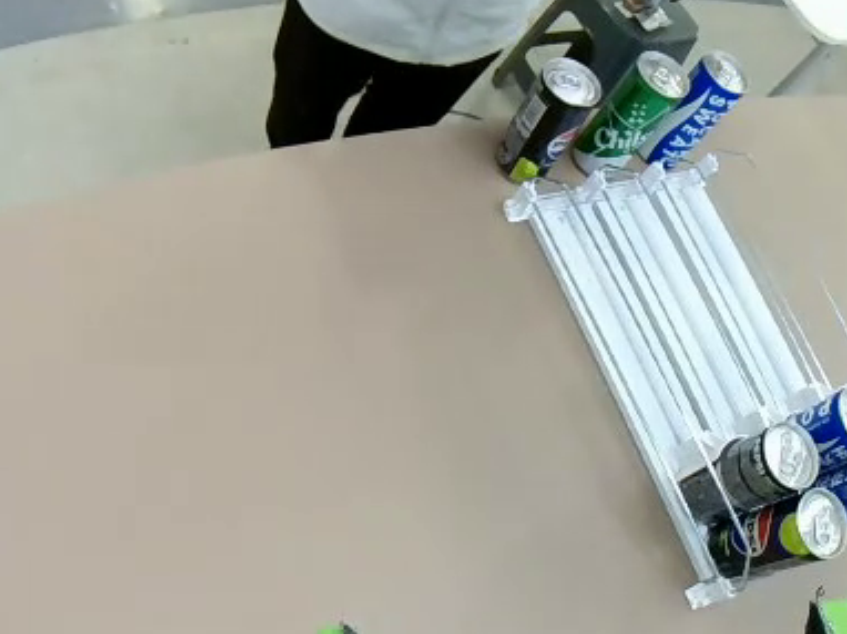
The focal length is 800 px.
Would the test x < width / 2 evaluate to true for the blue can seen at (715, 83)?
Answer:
no
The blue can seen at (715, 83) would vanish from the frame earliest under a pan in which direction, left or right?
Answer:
left
